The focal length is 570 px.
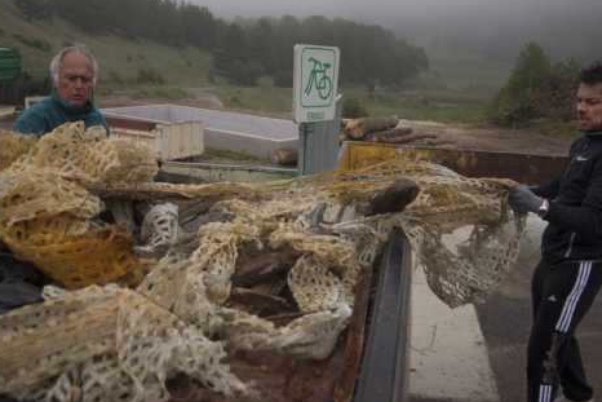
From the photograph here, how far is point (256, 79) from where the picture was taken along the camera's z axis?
2167 inches

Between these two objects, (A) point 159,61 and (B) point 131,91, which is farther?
(A) point 159,61

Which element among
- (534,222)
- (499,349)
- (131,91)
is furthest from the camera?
(131,91)

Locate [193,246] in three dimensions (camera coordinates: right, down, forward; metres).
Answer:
(-0.45, 0.19, 2.39)

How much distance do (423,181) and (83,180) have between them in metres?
1.63

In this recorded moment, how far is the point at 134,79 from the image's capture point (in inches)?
1525

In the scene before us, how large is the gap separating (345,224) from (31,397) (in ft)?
5.31

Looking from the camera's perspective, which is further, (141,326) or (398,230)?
(398,230)

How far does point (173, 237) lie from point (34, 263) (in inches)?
24.4

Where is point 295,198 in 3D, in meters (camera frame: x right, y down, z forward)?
(-0.03, -0.01, 2.87)

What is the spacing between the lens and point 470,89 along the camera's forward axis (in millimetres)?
76603

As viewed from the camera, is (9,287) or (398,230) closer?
(9,287)

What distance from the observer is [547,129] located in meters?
23.1

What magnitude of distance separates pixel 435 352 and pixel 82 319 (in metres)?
3.57

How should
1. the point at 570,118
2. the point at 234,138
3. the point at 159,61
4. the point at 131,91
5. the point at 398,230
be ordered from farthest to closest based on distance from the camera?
the point at 159,61 > the point at 131,91 > the point at 570,118 > the point at 234,138 > the point at 398,230

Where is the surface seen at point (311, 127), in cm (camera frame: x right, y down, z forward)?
(9, -61, 476)

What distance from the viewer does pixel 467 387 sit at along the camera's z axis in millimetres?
4080

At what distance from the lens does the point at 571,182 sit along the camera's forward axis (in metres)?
3.01

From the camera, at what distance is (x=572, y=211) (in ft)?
9.11

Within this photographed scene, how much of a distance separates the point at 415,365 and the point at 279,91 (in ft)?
150

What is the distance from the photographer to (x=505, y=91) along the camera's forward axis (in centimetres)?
3101

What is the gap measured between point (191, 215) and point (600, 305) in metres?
4.49

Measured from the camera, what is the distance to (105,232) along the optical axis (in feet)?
7.03
